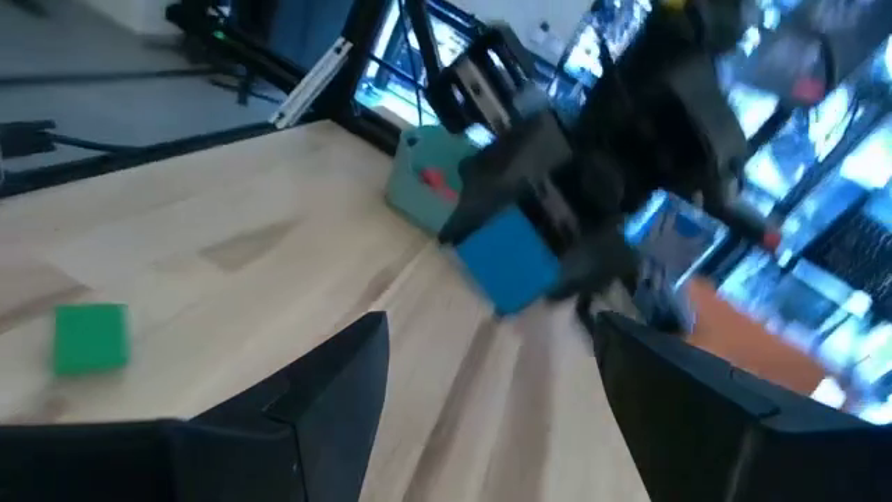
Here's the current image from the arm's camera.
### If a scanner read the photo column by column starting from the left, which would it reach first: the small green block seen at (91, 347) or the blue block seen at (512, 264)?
the small green block

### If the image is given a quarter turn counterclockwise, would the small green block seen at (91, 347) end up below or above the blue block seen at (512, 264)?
below

